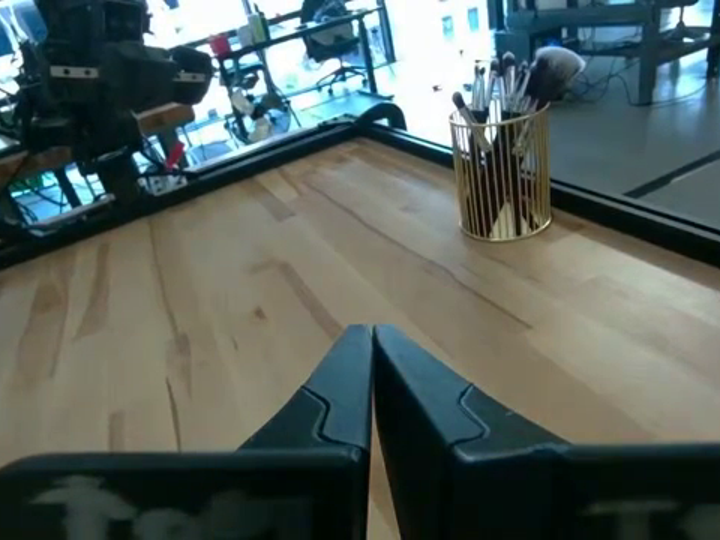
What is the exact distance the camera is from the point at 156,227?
2.071 ft

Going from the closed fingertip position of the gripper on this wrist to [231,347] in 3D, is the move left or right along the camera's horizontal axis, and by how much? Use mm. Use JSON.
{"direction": "left", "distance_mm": 103}

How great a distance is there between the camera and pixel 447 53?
15.830 ft

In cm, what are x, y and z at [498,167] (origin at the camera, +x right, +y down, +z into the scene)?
(11.0, -8.2, 39.4)

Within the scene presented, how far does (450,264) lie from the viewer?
40.7 cm

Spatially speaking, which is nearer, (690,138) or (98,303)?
(98,303)

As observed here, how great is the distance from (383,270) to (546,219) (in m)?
0.14

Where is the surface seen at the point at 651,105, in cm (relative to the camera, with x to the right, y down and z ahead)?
(171.8, -97.0, 295.4)

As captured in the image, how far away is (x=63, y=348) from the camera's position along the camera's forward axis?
1.373ft

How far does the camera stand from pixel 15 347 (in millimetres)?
439

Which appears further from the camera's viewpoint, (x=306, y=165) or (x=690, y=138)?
(x=690, y=138)

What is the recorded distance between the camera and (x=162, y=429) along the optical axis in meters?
0.31

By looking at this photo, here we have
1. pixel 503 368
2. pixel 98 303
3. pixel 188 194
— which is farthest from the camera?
pixel 188 194

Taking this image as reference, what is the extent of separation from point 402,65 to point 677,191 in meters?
3.44

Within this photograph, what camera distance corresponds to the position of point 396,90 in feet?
14.47

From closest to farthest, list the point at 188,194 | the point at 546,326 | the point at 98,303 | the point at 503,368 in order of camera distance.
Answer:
the point at 503,368 → the point at 546,326 → the point at 98,303 → the point at 188,194

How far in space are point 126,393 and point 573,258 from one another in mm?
350

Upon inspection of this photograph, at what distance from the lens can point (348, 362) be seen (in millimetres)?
85

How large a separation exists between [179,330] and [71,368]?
3.65 inches

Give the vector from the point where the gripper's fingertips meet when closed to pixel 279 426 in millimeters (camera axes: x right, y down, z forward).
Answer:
(-15, 3, -47)

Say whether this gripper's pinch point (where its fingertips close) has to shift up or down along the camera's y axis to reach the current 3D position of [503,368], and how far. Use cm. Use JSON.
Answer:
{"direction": "down", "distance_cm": 4.2}

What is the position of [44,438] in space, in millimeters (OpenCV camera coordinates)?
(-219, 117, 326)

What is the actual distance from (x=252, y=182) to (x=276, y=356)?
0.40 m

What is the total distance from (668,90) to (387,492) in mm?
3641

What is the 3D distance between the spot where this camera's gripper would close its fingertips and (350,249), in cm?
35.9

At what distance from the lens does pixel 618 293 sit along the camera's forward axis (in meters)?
0.34

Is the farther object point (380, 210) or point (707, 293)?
point (380, 210)
